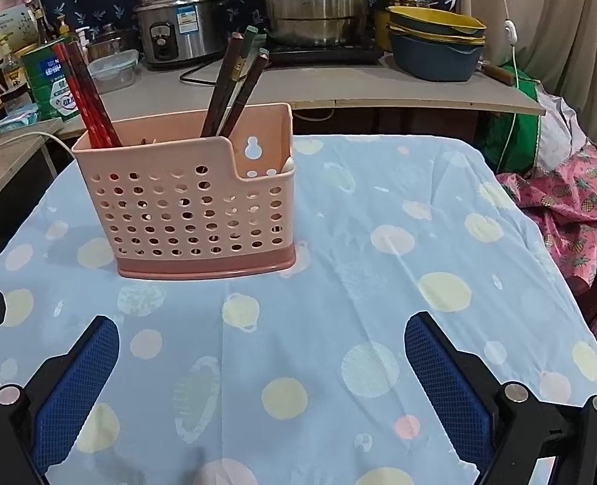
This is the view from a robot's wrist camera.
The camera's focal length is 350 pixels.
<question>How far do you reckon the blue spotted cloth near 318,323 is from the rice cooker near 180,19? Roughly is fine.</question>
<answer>0.80 m</answer>
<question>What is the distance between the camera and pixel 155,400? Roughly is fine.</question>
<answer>0.24 m</answer>
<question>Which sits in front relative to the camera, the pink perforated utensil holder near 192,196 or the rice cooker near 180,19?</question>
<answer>the pink perforated utensil holder</answer>
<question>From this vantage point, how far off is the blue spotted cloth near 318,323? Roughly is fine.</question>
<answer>0.30 m</answer>
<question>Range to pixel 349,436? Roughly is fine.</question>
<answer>0.23 m</answer>
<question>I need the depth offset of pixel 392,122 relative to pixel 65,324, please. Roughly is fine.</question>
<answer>0.47 m</answer>
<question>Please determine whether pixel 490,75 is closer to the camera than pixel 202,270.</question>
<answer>no</answer>
